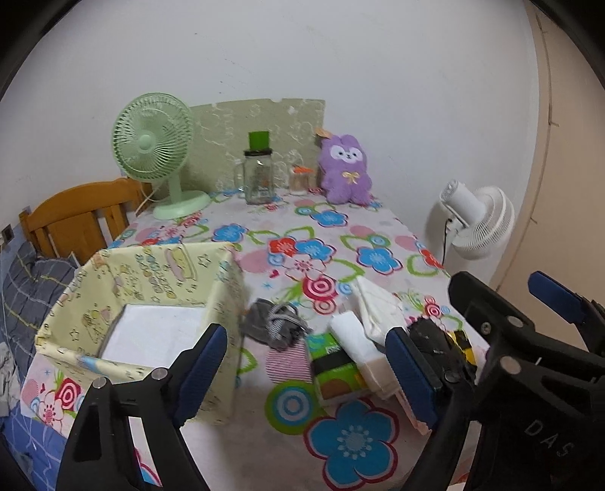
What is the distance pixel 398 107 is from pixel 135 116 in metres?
0.729

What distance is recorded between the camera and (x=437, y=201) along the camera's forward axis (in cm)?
78.1

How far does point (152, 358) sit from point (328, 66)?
2.538 ft

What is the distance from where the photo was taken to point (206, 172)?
0.638 m

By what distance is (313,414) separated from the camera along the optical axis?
0.592 ft

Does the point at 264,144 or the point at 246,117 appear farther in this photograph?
the point at 246,117

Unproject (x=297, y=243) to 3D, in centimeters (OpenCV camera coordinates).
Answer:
(-1.3, -3.9, 42.4)

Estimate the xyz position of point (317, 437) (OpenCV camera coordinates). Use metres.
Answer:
(0.011, 0.151, 0.161)

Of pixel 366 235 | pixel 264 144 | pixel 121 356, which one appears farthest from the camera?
pixel 264 144

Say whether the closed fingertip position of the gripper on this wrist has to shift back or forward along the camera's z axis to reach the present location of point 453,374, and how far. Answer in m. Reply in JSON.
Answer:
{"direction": "back", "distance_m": 0.063}

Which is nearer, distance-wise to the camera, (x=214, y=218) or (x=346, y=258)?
(x=346, y=258)

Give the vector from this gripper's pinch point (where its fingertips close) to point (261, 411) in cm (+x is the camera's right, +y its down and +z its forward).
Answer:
(-3.9, 10.0, 5.0)

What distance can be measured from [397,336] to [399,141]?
2.452 ft

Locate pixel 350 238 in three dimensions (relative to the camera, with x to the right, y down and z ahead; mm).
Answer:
(89, -50, 443)

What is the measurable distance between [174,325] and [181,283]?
0.053 metres

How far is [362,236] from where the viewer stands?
45.1 cm

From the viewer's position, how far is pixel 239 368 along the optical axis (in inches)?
8.58

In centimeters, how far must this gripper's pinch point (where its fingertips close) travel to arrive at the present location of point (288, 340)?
10.4

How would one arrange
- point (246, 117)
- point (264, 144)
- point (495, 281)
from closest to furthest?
point (264, 144) → point (246, 117) → point (495, 281)

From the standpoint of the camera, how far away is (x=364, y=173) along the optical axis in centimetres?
58.7

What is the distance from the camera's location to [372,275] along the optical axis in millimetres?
348

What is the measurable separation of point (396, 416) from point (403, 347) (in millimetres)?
143

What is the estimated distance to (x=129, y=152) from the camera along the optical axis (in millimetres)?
362

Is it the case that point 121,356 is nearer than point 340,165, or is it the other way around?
point 121,356

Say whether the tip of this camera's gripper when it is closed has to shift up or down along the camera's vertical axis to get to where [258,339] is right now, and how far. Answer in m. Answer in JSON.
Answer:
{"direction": "down", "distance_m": 0.042}

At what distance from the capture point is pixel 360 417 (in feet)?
0.579
